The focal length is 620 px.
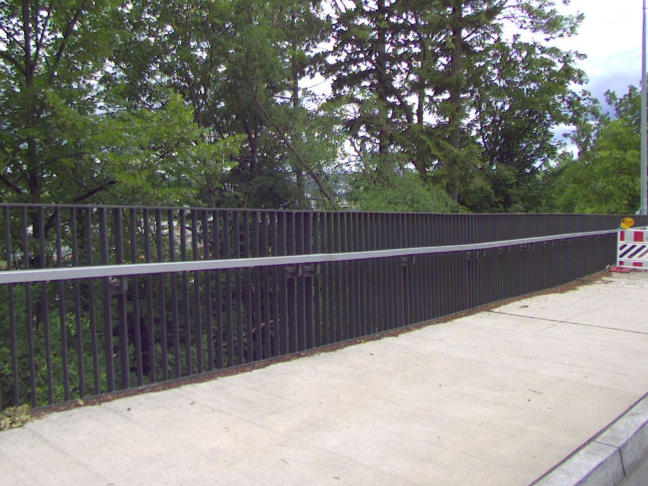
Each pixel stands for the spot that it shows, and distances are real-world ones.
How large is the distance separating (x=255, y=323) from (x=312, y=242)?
13333 millimetres

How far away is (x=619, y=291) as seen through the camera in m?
12.1

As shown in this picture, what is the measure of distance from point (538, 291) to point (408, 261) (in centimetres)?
454

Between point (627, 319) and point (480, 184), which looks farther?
point (480, 184)

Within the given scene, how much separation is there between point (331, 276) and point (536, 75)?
691 inches

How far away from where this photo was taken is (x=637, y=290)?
12.6m

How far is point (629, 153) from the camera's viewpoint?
108 ft

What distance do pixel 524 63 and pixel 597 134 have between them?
55.0 feet

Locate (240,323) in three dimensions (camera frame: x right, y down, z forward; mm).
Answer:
(-2110, 1916, 15389)

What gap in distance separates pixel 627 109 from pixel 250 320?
24933mm

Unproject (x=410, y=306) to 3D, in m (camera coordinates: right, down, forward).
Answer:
(0.98, 0.70, 7.46)

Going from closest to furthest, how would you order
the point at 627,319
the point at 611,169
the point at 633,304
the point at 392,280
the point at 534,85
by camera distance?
the point at 392,280 → the point at 627,319 → the point at 633,304 → the point at 534,85 → the point at 611,169

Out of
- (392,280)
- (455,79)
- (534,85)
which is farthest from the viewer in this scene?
(534,85)

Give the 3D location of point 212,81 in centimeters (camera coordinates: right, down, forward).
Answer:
(-283, -393, 1532)

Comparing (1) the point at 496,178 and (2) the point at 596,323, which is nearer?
(2) the point at 596,323

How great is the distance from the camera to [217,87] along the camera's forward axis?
14536 mm

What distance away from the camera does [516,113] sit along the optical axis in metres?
19.3

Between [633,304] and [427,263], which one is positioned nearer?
[427,263]

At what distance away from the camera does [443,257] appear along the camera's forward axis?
8147mm

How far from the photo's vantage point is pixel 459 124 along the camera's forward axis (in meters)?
17.2

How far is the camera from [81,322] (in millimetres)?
11807

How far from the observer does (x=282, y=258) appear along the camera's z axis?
17.5 ft

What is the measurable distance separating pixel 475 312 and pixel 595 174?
2965 cm
